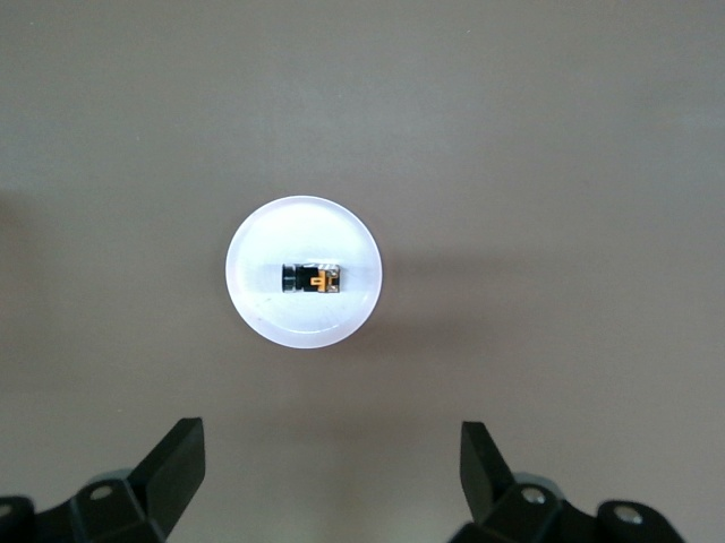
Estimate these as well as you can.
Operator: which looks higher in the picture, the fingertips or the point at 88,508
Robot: The fingertips.
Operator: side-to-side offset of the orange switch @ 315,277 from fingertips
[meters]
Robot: Left: 0.044 m.
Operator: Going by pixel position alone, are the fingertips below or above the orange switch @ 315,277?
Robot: Below.
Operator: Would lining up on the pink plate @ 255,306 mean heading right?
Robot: No.
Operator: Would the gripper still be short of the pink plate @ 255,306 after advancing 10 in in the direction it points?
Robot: Yes.
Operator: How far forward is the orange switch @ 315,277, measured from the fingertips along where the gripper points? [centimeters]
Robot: Approximately 34.8 cm.
